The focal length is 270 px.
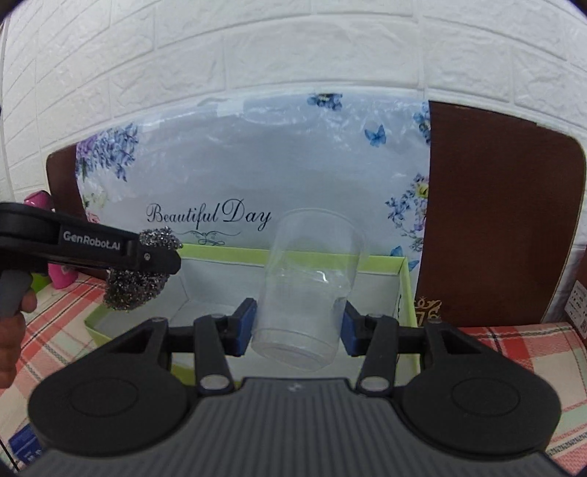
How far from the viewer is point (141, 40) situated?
0.237 m

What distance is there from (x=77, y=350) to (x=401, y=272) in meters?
0.404

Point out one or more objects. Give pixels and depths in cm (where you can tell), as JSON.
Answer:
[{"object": "clear plastic cup", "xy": [307, 286]}, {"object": "dark brown board", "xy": [502, 219], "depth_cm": 21.3}, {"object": "scrubber", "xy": [139, 279]}, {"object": "pink bottle", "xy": [54, 272]}]

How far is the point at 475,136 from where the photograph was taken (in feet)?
0.630

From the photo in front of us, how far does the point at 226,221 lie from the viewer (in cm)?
28.8

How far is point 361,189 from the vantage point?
239 mm

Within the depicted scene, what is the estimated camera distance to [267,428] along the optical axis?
0.141 feet

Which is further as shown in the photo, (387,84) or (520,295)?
(520,295)

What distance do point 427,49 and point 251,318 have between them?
26.5 cm

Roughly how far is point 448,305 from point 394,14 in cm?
31.0

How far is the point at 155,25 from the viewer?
22.5 centimetres

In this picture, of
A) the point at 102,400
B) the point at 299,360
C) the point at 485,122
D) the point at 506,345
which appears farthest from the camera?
the point at 506,345

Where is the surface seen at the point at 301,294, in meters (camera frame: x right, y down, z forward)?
(0.003, 0.027, 0.131)

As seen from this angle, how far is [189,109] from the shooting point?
9.92 inches

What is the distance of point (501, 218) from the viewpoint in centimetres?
21.3

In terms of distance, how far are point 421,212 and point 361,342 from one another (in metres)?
0.176

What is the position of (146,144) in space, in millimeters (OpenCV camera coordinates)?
(-173, -110, 272)

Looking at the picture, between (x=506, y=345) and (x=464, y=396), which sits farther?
(x=506, y=345)
